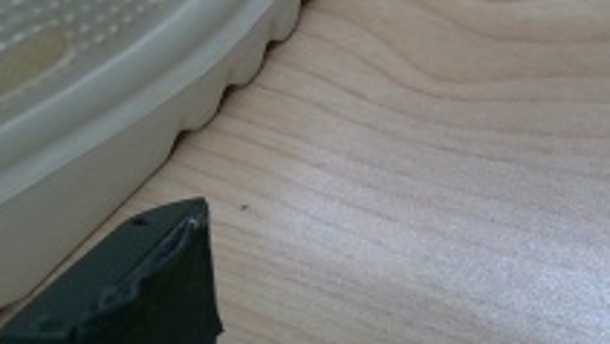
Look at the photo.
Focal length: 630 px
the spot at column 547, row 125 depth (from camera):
5 in.
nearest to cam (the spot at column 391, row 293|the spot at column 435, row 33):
The spot at column 391, row 293.
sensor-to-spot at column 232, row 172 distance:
6 in.
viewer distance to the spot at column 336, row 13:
7 in.
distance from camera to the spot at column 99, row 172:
6 in.
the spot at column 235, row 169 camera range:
6 in.
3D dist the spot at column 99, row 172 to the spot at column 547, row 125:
4 in.
